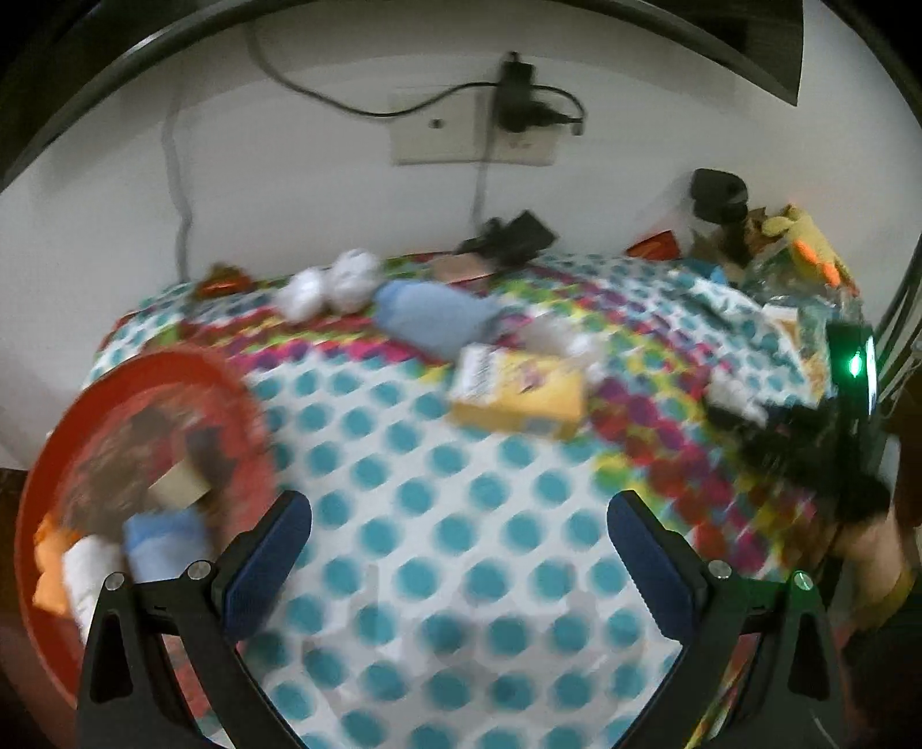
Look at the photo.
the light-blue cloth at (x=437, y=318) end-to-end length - 10.0 cm.
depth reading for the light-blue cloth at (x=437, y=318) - 26.0 cm.
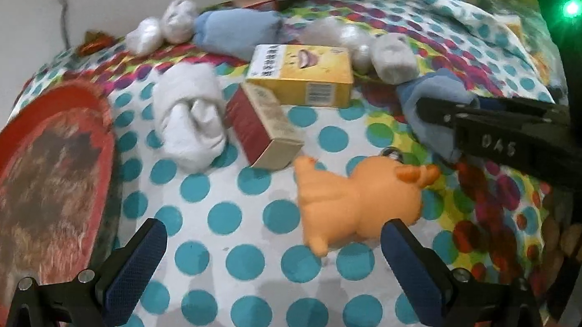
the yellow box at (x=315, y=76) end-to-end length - 8.5 cm.
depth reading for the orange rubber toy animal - 12.0 cm.
